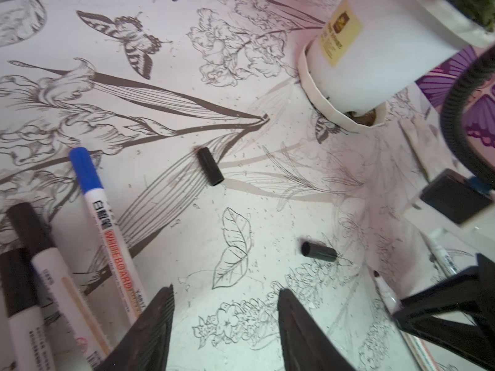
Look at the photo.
<question>Compared to the black cap at (17, 285), does the white plastic plant pot at (382, 41) lie to the left or the right in this wrist-camera image?</question>
<answer>Right</answer>
<question>In the image, should the blue cap at (89, 181) move up or down to reach the black cap at (17, 285)?</question>
<answer>Down</answer>
<question>quick one: does the white plastic plant pot at (382, 41) move right or left to get to the blue cap at (89, 181)?</question>
<answer>Left</answer>
<question>Ignoring left and right, is the black cap at (17, 285) up or down from the white plastic plant pot at (382, 41) in the picture?</question>
<answer>Down</answer>
<question>To be at the white plastic plant pot at (382, 41), must the blue cap at (89, 181) go farther from the camera or closer to it?</question>
<answer>Farther</answer>
<question>Does moving the black cap at (17, 285) to where the white plastic plant pot at (382, 41) is mean moving it farther from the camera or closer to the camera?</question>
<answer>Farther</answer>
